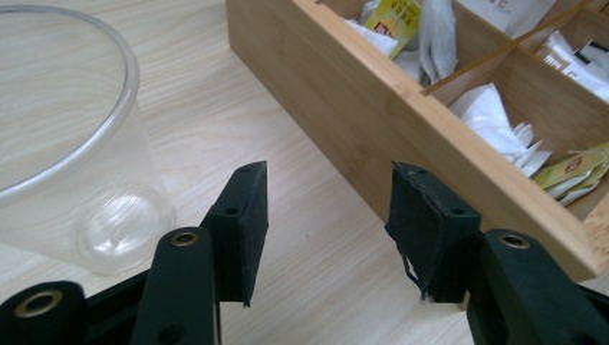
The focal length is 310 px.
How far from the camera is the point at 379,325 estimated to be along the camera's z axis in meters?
0.147

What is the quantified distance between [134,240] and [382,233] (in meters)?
0.122

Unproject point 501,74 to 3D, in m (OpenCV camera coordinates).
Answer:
(0.103, -0.052, 0.162)

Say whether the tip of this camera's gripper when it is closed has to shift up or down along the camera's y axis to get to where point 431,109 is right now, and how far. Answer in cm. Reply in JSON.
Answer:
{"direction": "up", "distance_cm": 3.2}

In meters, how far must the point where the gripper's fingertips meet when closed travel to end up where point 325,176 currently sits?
0.074

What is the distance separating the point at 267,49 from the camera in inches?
7.57

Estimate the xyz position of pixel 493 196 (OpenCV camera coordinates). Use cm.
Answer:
(6.7, 0.8, 11.0)

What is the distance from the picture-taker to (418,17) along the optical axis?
0.486ft

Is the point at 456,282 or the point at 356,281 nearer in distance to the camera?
the point at 456,282

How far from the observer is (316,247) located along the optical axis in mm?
164

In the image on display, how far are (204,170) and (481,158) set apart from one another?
0.140 m

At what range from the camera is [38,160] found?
0.171 metres

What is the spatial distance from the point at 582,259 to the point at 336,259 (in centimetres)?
9.7

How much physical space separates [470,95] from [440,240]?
0.105 metres

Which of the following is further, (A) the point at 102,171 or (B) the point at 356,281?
(B) the point at 356,281

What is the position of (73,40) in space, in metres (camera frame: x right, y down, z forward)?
(-0.077, -0.044, 0.103)

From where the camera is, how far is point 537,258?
0.205 ft

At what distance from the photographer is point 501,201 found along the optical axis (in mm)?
108

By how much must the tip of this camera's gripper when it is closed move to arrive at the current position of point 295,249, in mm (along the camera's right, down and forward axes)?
(-15, 32, 48)

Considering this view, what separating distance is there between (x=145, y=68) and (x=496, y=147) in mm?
221

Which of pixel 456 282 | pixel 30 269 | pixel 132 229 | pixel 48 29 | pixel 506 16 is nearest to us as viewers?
pixel 456 282

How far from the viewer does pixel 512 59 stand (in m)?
0.156

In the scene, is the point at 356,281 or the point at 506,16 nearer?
the point at 356,281

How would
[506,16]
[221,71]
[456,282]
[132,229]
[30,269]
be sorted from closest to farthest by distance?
[456,282], [132,229], [30,269], [506,16], [221,71]

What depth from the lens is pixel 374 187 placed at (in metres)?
0.167

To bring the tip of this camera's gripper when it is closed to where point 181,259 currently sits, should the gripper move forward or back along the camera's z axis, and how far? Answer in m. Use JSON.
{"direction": "back", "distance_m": 0.051}

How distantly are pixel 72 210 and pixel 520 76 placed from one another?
19.7 centimetres
